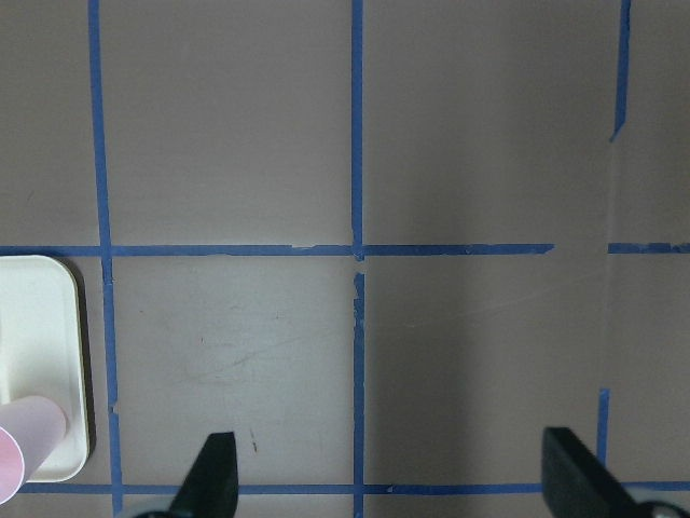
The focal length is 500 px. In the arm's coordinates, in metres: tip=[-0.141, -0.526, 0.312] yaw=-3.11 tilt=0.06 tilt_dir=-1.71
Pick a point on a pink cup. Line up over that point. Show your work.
Pink cup: pixel (32, 421)
Where the gripper would land: (360, 302)
Gap right in the image ≈ -0.293 m
Gap up in the image ≈ -0.093 m
Image right, in the arm's axes = (cos(yaw), sin(yaw)) = (cos(-3.11), sin(-3.11)) = (-1.000, -0.032)
Image up, in the arm's axes = (-sin(yaw), cos(yaw)) = (0.032, -1.000)
Move = gap right × image right + gap up × image up = -0.293 × (-1.000, -0.032) + (-0.093) × (0.032, -1.000) = (0.290, 0.102) m
Goal = tip + move = (-0.141, -0.526) + (0.290, 0.102) = (0.149, -0.424) m
Distance to move = √(0.290² + 0.102²) = 0.307 m
Lined up to begin with (within 0.02 m)? 0.307 ≥ 0.02, so no
